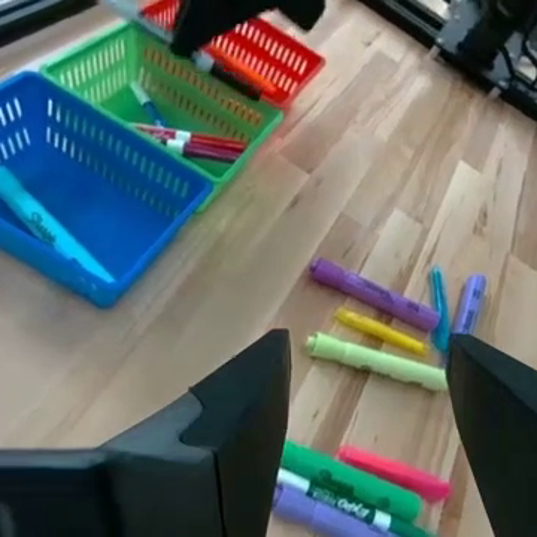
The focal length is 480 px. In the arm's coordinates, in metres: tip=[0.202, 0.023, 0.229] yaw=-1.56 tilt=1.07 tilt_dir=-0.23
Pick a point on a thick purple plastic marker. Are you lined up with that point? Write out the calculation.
Thick purple plastic marker: pixel (328, 275)
Where the gripper would land if it went straight down: below the image
Error right in the image ≈ 0.073 m
Error up in the image ≈ 0.197 m
Image right, in the arm's axes = (cos(yaw), sin(yaw)) = (cos(-1.56), sin(-1.56)) = (0.011, -1.000)
Image up, in the arm's axes = (-sin(yaw), cos(yaw)) = (1.000, 0.011)
Move = error right × image right + error up × image up = 0.073 × (0.011, -1.000) + 0.197 × (1.000, 0.011) = (0.198, -0.071) m
Target = tip + move = (0.202, 0.023) + (0.198, -0.071) = (0.400, -0.048) m
Length of the move = √(0.198² + (-0.071)²) = 0.210 m
Lined up (within 0.02 m)? 0.210 ≥ 0.02, so no
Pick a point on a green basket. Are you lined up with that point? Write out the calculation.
Green basket: pixel (124, 57)
Where the gripper would land if it went straight down: below the image
Error right in the image ≈ -0.132 m
Error up in the image ≈ 0.350 m
Image right, in the arm's axes = (cos(yaw), sin(yaw)) = (cos(-1.56), sin(-1.56)) = (0.011, -1.000)
Image up, in the arm's axes = (-sin(yaw), cos(yaw)) = (1.000, 0.011)
Move = error right × image right + error up × image up = -0.132 × (0.011, -1.000) + 0.350 × (1.000, 0.011) = (0.349, 0.136) m
Target = tip + move = (0.202, 0.023) + (0.349, 0.136) = (0.551, 0.159) m
Length of the move = √(0.349² + 0.136²) = 0.375 m
Lined up (within 0.02 m)? 0.375 ≥ 0.02, so no
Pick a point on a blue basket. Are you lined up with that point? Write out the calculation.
Blue basket: pixel (117, 188)
Where the gripper would land if it went straight down: below the image
Error right in the image ≈ -0.104 m
Error up in the image ≈ 0.233 m
Image right, in the arm's axes = (cos(yaw), sin(yaw)) = (cos(-1.56), sin(-1.56)) = (0.011, -1.000)
Image up, in the arm's axes = (-sin(yaw), cos(yaw)) = (1.000, 0.011)
Move = error right × image right + error up × image up = -0.104 × (0.011, -1.000) + 0.233 × (1.000, 0.011) = (0.232, 0.107) m
Target = tip + move = (0.202, 0.023) + (0.232, 0.107) = (0.434, 0.130) m
Length of the move = √(0.232² + 0.107²) = 0.255 m
Lined up (within 0.02 m)? 0.255 ≥ 0.02, so no
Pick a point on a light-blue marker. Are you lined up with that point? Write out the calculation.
Light-blue marker: pixel (0, 179)
Where the gripper would land if it went straight down: below the image
Error right in the image ≈ -0.172 m
Error up in the image ≈ 0.201 m
Image right, in the arm's axes = (cos(yaw), sin(yaw)) = (cos(-1.56), sin(-1.56)) = (0.011, -1.000)
Image up, in the arm's axes = (-sin(yaw), cos(yaw)) = (1.000, 0.011)
Move = error right × image right + error up × image up = -0.172 × (0.011, -1.000) + 0.201 × (1.000, 0.011) = (0.199, 0.174) m
Target = tip + move = (0.202, 0.023) + (0.199, 0.174) = (0.401, 0.197) m
Length of the move = √(0.199² + 0.174²) = 0.264 m
Lined up (within 0.02 m)? 0.264 ≥ 0.02, so no
